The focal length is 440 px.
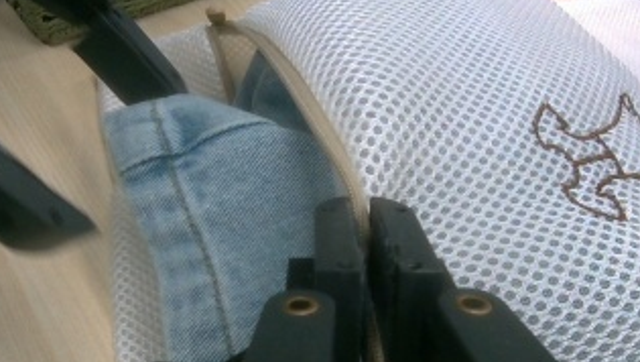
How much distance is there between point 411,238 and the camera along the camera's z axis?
8.7cm

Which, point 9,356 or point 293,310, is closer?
point 293,310

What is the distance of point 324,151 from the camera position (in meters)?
0.12

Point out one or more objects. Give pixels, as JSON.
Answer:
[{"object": "mesh bag", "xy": [496, 133]}]

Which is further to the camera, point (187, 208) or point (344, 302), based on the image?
point (187, 208)

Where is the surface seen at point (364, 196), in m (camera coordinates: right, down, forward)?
(0.011, 0.004, 0.112)

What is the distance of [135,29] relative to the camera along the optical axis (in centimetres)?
15.5

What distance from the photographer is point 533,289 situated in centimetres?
11.5

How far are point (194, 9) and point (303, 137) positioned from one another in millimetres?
218

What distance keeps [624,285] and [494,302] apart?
69mm

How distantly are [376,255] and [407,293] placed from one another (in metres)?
0.02

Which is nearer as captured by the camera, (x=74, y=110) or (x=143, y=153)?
(x=143, y=153)

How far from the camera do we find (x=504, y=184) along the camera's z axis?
0.448 feet

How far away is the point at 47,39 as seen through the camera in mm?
261

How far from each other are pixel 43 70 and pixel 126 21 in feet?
0.45

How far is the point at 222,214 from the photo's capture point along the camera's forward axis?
0.12 m

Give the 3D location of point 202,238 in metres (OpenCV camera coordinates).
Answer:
(-0.031, 0.015, 0.116)

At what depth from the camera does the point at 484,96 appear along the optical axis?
160 millimetres
